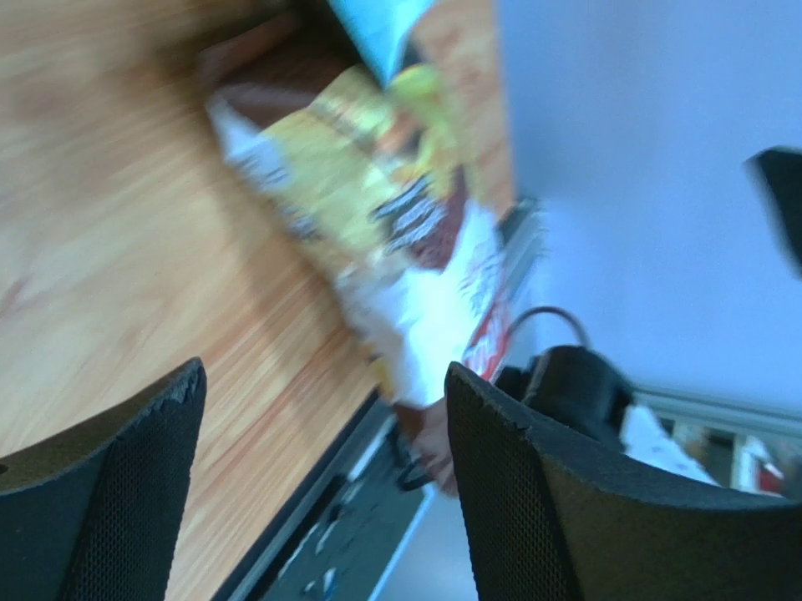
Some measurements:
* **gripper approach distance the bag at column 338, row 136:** 4.5 inches
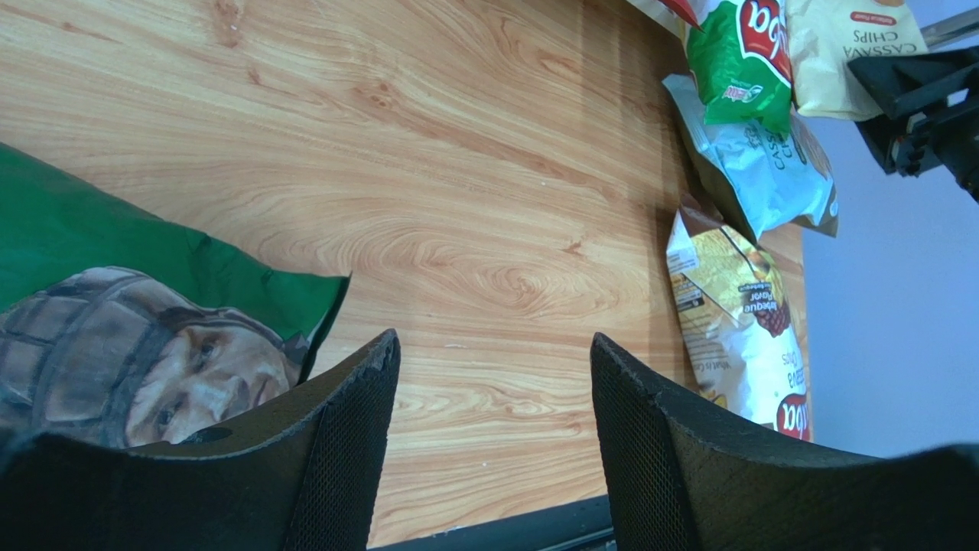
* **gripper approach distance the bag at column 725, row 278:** 7.9 inches
